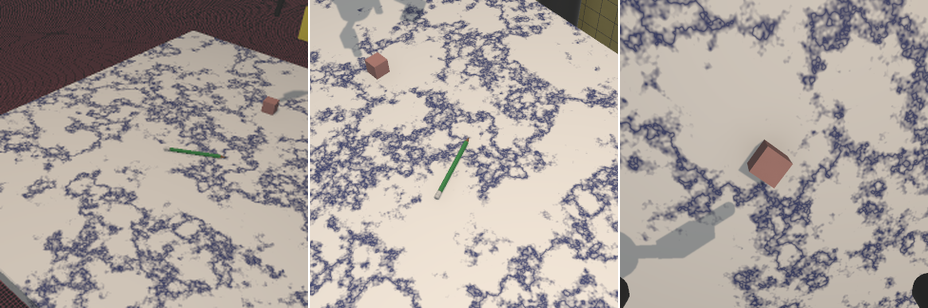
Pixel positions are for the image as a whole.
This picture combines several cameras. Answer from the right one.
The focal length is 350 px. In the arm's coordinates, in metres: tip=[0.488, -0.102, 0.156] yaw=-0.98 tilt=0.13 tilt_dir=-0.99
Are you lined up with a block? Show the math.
Block: at (769, 164)
Where the gripper would land: (741, 149)
Gap right in the image ≈ 0.022 m
Gap up in the image ≈ -0.008 m
Image right, in the arm's axes = (cos(yaw), sin(yaw)) = (cos(-0.98), sin(-0.98)) = (0.557, -0.830)
Image up, in the arm's axes = (-sin(yaw), cos(yaw)) = (0.830, 0.557)
Move = gap right × image right + gap up × image up = 0.022 × (0.557, -0.830) + (-0.008) × (0.830, 0.557) = (0.006, -0.023) m
Goal = tip + move = (0.488, -0.102) + (0.006, -0.023) = (0.494, -0.125) m
Distance to move = √(0.006² + (-0.023)²) = 0.024 m
Lined up (within 0.02 m)? 0.024 ≥ 0.02, so no
